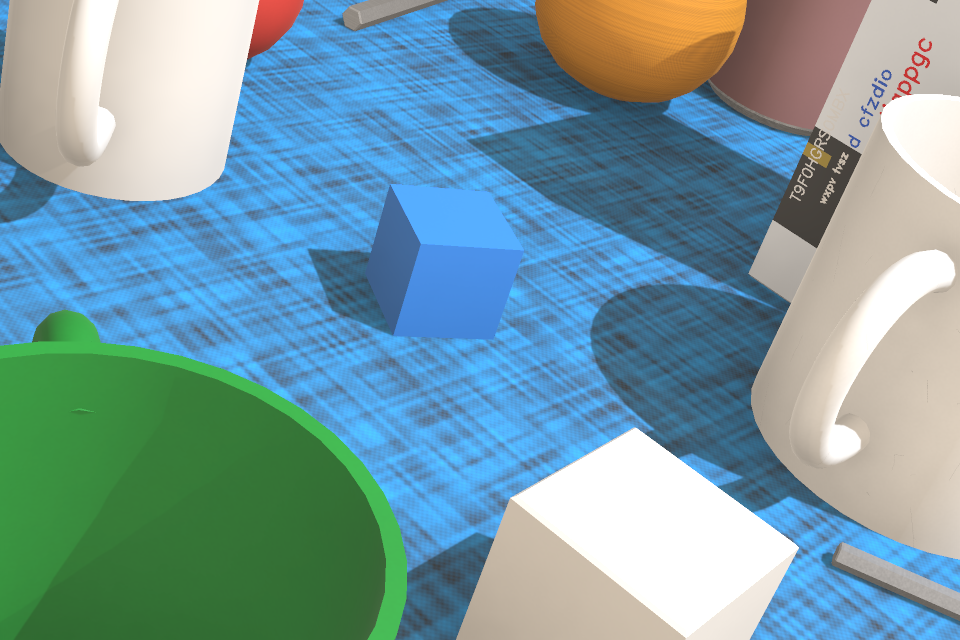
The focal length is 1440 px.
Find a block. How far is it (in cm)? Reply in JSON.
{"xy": [442, 262], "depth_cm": 37.3}
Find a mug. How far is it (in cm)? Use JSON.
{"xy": [179, 504], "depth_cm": 23.3}
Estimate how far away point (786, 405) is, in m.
0.38
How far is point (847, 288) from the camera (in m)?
0.36
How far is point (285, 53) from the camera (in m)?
0.51
